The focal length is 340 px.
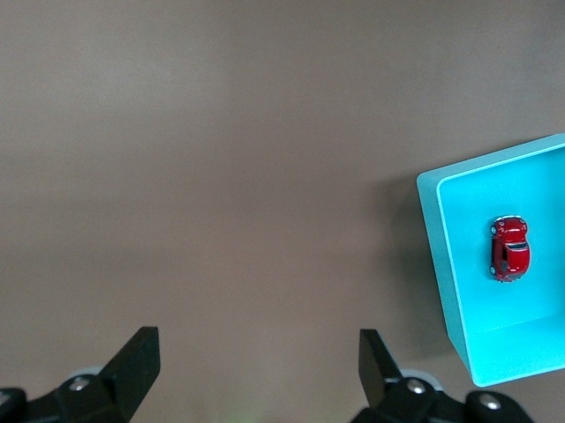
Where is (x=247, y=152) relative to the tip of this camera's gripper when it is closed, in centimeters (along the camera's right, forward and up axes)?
(-4.5, 35.1, 15.1)

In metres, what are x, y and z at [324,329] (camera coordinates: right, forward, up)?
(0.069, 0.586, -0.200)

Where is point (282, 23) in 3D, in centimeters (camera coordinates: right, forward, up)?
(-0.2, 47.1, 26.4)

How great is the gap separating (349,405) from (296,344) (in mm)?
164

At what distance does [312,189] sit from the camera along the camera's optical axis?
1.730 feet

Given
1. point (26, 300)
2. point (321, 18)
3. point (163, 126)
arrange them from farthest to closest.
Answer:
1. point (26, 300)
2. point (163, 126)
3. point (321, 18)

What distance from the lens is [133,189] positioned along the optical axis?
0.530 meters

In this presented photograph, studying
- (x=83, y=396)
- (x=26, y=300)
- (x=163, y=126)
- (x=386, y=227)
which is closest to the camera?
(x=83, y=396)

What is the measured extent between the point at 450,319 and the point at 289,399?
0.320 m

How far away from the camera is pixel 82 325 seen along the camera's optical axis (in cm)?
58.9

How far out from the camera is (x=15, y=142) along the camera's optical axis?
51.4cm

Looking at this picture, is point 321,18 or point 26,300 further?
point 26,300

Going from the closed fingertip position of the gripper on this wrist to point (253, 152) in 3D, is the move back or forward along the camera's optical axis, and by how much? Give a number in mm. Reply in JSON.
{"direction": "forward", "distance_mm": 351}

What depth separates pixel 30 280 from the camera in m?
0.569

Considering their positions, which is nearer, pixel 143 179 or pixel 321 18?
pixel 321 18

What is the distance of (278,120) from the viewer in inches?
19.80

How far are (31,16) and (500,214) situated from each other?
2.455ft

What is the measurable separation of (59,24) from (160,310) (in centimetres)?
45.7

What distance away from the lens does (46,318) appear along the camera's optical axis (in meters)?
0.587

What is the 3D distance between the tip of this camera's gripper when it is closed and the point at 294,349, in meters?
0.469

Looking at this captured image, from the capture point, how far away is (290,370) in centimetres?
60.7

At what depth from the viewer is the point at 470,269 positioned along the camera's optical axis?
1.820 ft

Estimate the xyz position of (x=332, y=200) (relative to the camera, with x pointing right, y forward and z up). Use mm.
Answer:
(74, 531, 19)

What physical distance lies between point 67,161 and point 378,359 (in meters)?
0.558

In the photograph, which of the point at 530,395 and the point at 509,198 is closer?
the point at 509,198

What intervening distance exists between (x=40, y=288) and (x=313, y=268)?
18.24 inches

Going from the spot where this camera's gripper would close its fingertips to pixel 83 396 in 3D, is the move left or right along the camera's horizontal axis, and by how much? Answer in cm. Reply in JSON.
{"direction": "left", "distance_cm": 4.9}
